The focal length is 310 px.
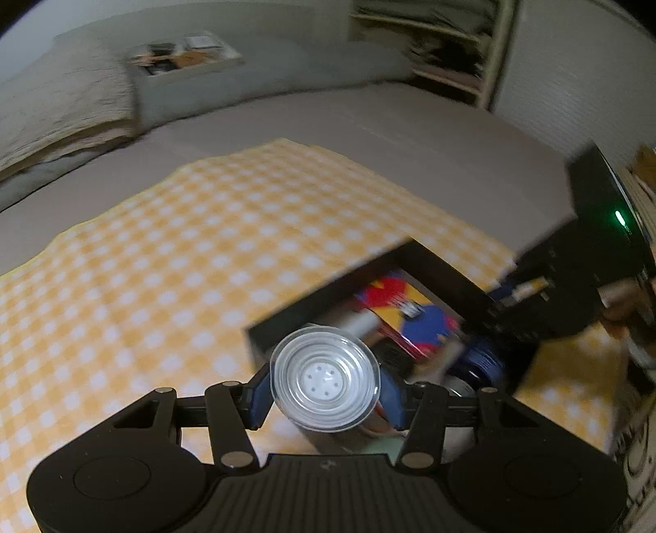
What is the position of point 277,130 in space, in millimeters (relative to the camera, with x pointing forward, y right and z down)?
(662, -121, -414)

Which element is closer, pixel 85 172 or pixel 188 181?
pixel 188 181

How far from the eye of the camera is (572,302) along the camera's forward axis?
154mm

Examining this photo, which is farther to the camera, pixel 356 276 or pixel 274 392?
pixel 356 276

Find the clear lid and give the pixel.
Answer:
(325,376)

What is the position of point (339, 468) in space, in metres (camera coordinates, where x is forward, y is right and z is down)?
(0.059, 0.003, 0.037)

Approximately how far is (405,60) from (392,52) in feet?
0.262

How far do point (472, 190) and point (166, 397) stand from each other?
0.651 metres

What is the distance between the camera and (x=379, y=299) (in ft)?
0.996

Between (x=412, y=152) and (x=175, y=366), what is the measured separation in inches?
26.34

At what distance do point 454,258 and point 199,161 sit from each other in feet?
1.552

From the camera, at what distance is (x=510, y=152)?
0.761m

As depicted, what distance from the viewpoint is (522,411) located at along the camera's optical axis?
0.247 ft

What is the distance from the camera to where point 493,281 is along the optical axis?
388 millimetres

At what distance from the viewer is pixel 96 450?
0.170 feet

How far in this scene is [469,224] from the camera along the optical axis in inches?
18.76

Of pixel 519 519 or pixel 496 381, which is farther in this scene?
pixel 496 381

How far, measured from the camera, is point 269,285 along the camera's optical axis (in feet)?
1.114
